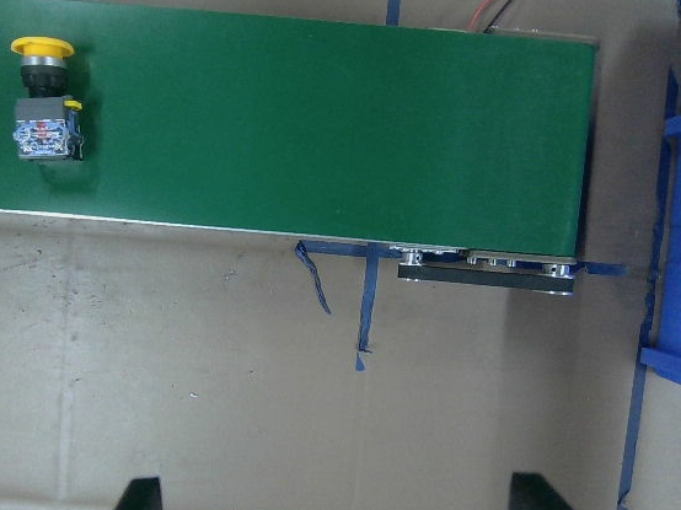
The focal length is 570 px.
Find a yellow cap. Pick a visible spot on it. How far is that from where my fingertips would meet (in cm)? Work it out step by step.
Where the fingertips would meet: at (332, 488), depth ≈ 16.0 cm
Yellow cap: at (26, 46), depth ≈ 38.4 cm
Ahead = object depth - fingertip depth = 38.4 - 16.0 = 22.4 cm
Right of the fingertips ≈ -18.9 cm
Down from the fingertips ≈ -21.7 cm
Total distance = √(ahead² + right² + down²) = √(22.4² + (-18.9)² + (-21.7)²) = 36.5 cm
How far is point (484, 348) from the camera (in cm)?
48.3
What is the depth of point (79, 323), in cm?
47.9
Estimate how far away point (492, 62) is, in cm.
39.7
